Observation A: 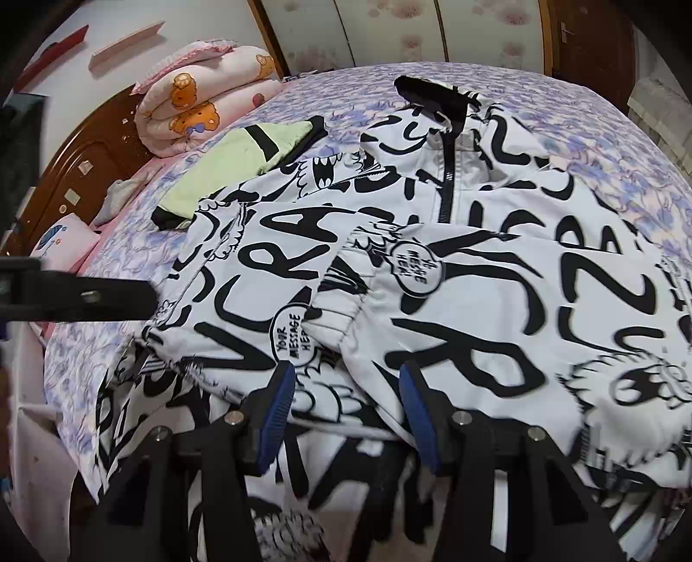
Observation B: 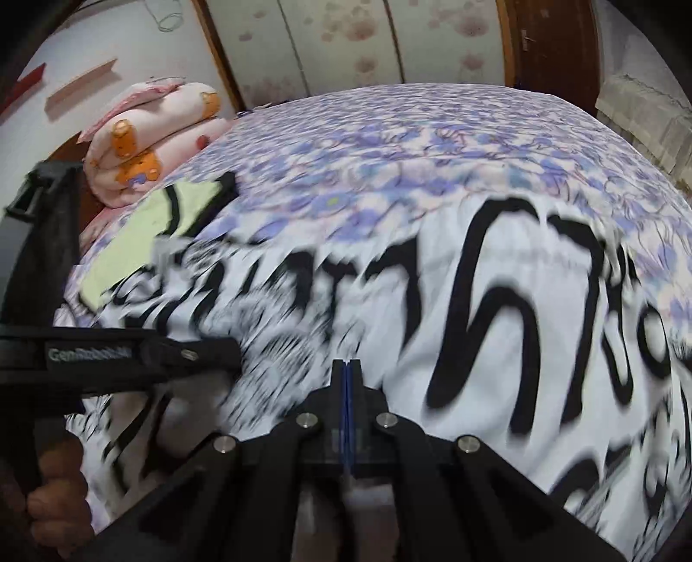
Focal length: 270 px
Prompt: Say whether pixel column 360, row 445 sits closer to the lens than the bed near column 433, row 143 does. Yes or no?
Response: yes

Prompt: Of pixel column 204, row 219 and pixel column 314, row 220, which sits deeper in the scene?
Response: pixel column 204, row 219

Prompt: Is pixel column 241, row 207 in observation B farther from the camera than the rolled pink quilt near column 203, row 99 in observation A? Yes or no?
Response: no

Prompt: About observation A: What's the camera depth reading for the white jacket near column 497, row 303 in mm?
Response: 163 millimetres

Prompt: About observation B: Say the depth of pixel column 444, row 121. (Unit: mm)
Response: 427 millimetres

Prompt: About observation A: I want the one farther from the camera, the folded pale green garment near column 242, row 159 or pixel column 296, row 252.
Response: the folded pale green garment near column 242, row 159

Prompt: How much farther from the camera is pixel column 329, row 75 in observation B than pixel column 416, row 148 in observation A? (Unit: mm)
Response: 1071 millimetres

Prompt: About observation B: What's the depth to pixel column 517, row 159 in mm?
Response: 277 millimetres

